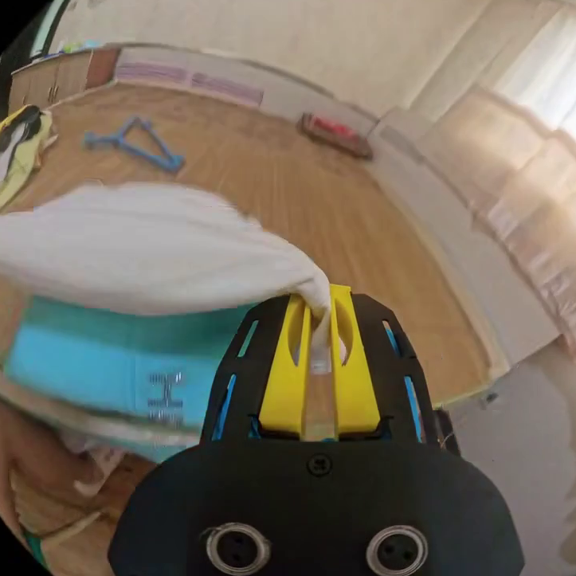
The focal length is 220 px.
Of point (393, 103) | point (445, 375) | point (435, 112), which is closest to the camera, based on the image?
point (445, 375)

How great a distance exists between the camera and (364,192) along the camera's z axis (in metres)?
0.90

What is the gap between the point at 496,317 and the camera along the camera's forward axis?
608mm

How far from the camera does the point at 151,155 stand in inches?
17.94

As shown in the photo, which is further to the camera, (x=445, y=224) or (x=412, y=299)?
(x=445, y=224)

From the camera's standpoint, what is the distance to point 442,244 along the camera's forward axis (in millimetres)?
873

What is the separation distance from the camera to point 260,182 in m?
0.60

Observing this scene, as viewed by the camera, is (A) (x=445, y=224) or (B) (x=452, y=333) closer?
(B) (x=452, y=333)

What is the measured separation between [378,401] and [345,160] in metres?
1.42

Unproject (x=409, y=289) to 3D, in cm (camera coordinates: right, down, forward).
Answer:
(32.1, 0.4, 53.2)

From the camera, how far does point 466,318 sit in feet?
1.87

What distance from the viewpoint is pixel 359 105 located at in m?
1.34

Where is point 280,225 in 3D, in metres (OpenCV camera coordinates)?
(-0.018, -0.142, 0.494)

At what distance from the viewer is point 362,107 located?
135.4cm

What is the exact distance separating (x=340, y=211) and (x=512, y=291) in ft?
2.38

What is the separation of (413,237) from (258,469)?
0.93m

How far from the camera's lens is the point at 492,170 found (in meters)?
0.64

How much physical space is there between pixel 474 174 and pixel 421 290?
75.8cm

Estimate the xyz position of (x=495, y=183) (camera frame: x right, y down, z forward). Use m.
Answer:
(0.887, -0.466, 0.635)

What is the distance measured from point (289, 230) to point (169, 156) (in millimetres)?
392

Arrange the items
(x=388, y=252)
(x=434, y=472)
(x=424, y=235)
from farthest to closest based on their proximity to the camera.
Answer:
1. (x=424, y=235)
2. (x=388, y=252)
3. (x=434, y=472)

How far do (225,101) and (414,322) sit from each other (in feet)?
5.78

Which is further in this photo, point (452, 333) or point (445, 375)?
point (452, 333)
